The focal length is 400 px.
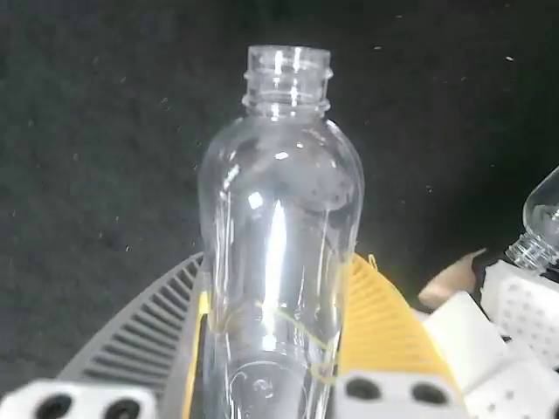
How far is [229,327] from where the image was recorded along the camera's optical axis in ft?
0.36

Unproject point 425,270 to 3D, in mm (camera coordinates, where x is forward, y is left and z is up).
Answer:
(217, -86, -35)

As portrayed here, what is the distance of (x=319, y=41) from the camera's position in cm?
16.8

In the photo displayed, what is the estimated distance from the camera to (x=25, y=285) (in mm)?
217

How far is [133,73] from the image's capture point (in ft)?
0.56

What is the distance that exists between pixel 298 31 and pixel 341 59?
22 millimetres

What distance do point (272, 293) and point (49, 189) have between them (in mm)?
141

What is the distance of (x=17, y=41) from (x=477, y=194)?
0.724ft

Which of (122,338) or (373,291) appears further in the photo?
(373,291)

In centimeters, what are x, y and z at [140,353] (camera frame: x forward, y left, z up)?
(8.7, 2.8, -3.3)

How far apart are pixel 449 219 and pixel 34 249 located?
8.46 inches

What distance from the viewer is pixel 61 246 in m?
0.21

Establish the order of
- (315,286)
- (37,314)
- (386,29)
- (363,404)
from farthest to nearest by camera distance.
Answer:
1. (37,314)
2. (386,29)
3. (315,286)
4. (363,404)

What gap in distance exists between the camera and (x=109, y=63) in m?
0.17

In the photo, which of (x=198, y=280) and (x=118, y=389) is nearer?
(x=118, y=389)

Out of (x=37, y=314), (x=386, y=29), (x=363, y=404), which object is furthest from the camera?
(x=37, y=314)

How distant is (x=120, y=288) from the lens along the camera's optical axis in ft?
0.72

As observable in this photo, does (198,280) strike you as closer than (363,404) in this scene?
No

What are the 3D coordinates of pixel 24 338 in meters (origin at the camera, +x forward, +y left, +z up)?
(0.233, 0.142, -0.078)

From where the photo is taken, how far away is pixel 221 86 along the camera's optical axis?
0.17 meters

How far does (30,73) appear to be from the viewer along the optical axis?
171 millimetres

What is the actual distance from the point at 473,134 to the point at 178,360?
0.17m

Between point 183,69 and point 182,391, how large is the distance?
133mm
